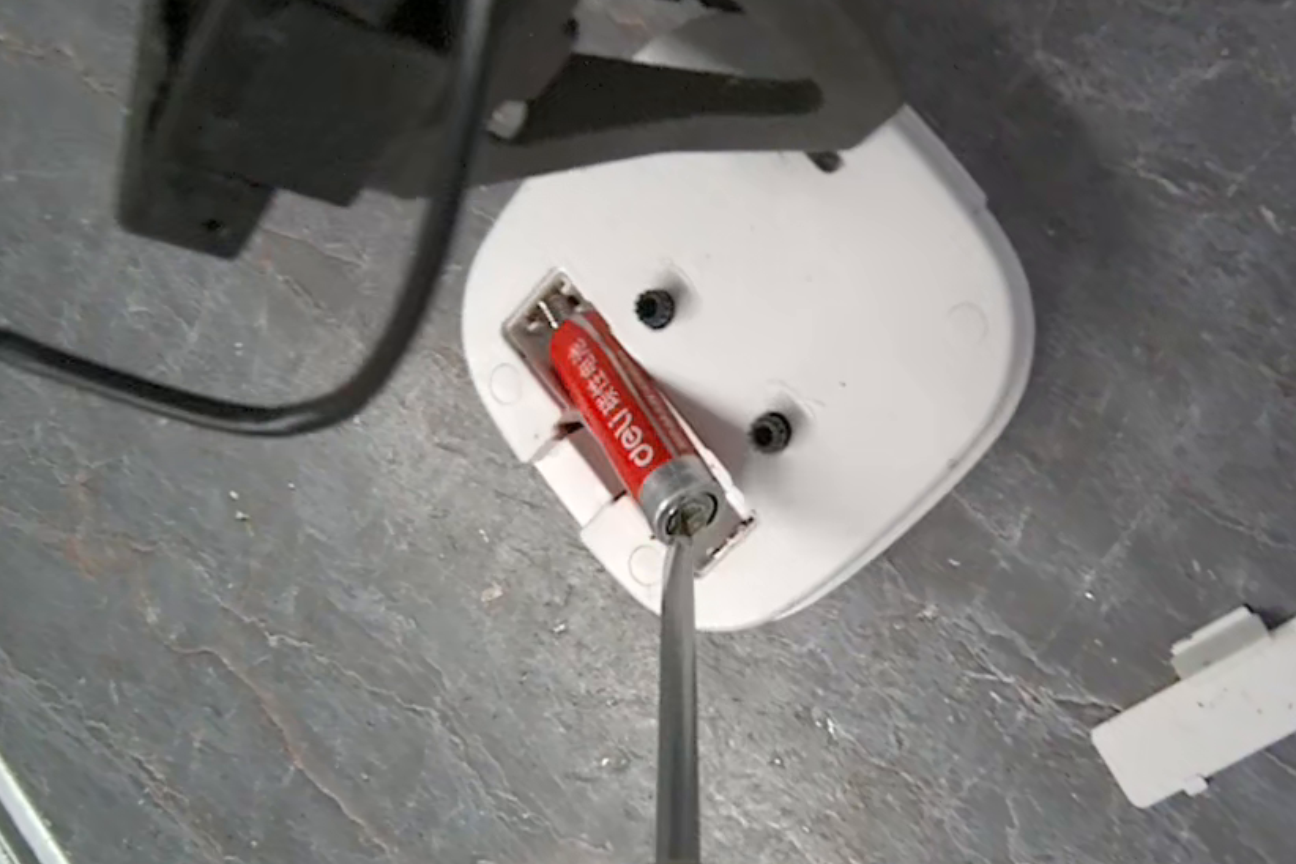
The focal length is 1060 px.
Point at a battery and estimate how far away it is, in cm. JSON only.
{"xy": [604, 382], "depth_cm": 19.6}
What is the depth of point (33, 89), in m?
0.284
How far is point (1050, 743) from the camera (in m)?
0.211
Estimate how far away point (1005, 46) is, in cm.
20.2
